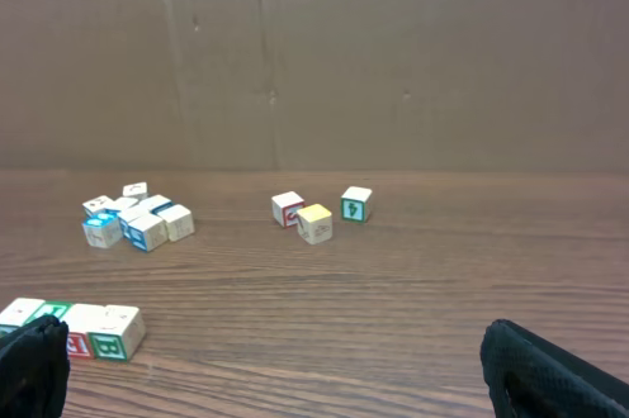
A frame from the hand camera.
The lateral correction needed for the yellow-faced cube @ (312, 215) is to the right.
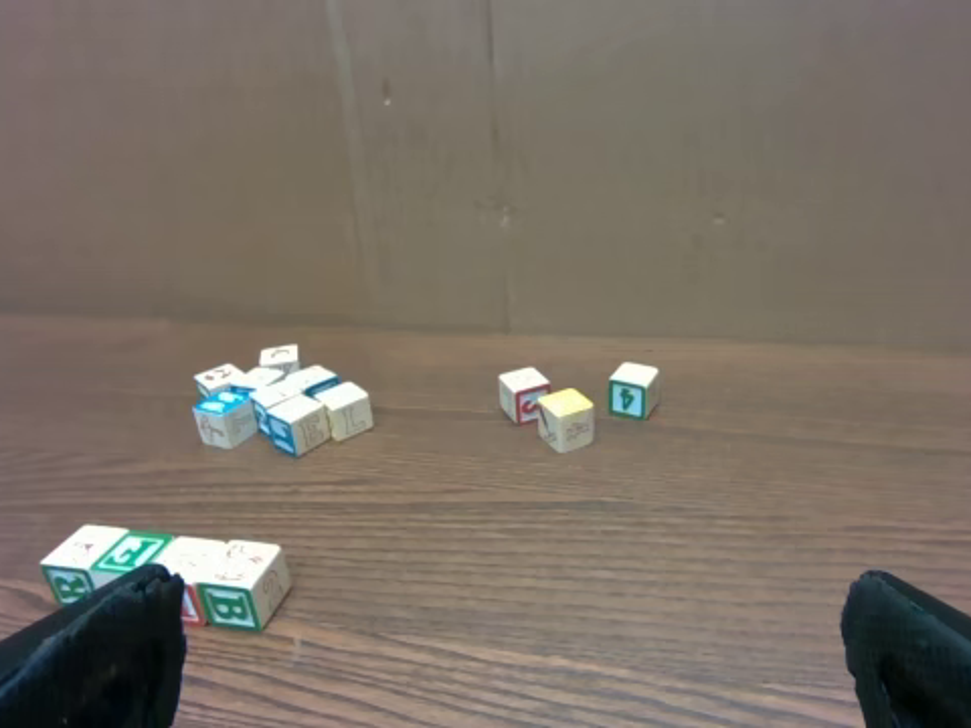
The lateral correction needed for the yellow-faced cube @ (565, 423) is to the right.
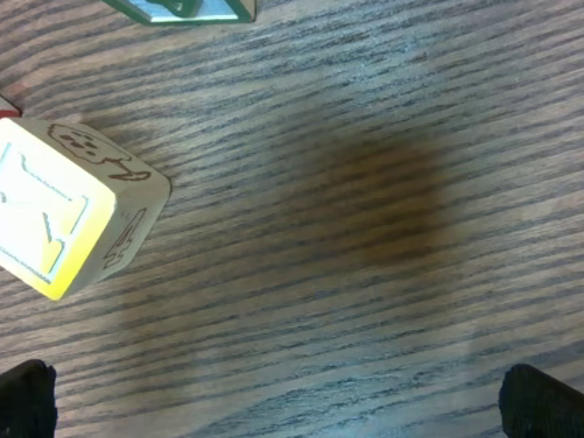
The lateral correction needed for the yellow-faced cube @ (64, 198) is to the left.
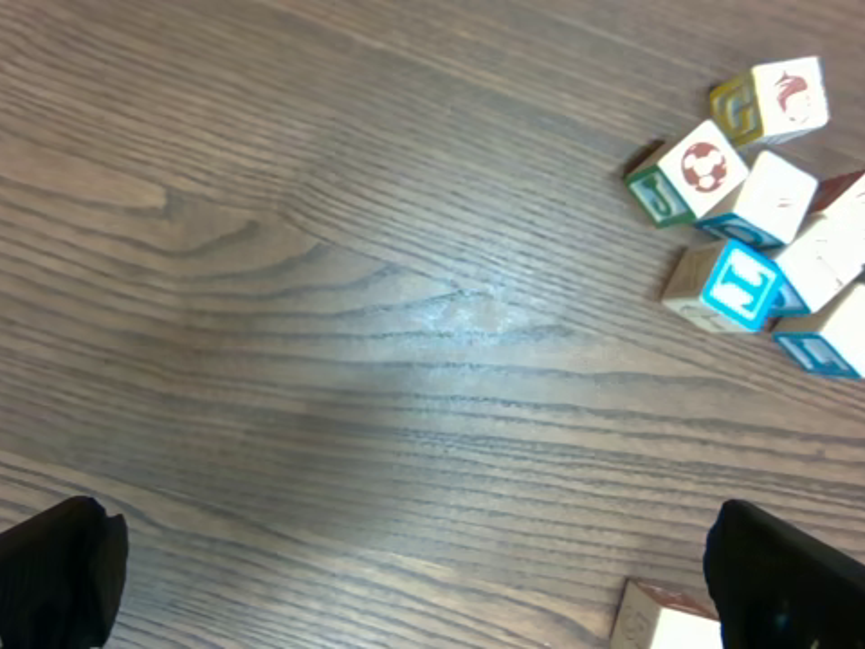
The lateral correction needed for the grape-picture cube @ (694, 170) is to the right.
